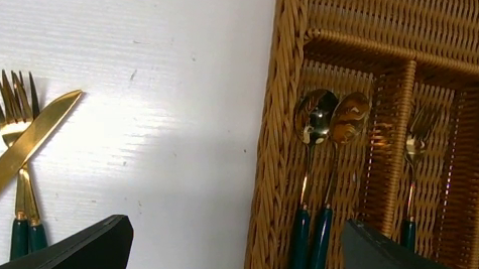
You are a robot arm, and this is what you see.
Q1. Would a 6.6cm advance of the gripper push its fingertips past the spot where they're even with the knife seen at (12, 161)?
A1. No.

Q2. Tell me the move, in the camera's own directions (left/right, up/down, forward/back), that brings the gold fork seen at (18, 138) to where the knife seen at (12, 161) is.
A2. 0.5cm to the left, 1.7cm down, 0.1cm forward.

